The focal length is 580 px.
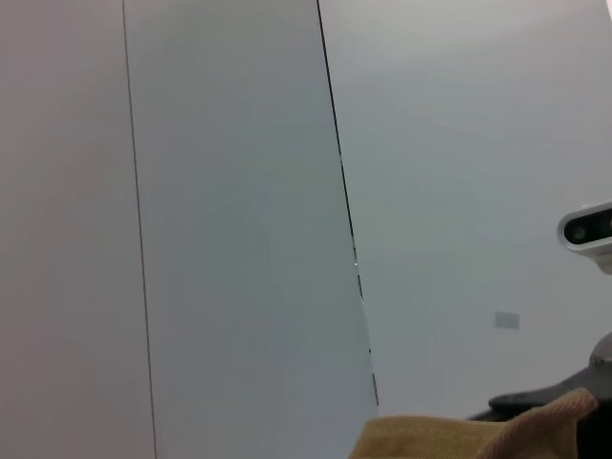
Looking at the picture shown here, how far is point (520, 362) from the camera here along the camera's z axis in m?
0.756

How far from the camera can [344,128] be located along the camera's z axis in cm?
91.4

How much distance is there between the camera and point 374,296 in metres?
0.859

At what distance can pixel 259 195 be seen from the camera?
2.375 ft

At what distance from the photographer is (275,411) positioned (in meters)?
0.670

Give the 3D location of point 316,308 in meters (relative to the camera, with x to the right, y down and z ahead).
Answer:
(0.022, 0.102, 0.773)

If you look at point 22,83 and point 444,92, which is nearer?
point 22,83

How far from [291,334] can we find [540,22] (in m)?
0.540

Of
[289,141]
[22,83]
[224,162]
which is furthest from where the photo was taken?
[289,141]

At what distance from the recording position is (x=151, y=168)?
23.12 inches

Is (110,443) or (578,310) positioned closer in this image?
(110,443)

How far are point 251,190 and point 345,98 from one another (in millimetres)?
292

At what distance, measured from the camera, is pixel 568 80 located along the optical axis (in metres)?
0.775

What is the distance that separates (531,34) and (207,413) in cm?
64.7

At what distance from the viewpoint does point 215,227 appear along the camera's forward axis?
2.122 feet

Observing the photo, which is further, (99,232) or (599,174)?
(599,174)

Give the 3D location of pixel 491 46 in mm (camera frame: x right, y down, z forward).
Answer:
(269, -262, 827)

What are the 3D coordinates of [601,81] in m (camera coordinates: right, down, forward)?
(0.388, -0.194, 0.758)

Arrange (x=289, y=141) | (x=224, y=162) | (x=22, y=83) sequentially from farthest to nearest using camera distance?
(x=289, y=141)
(x=224, y=162)
(x=22, y=83)

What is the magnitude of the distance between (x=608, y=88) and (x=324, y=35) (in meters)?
0.425

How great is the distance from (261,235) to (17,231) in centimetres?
30.5

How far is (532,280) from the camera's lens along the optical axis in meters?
0.763

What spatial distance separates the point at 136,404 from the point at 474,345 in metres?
0.464
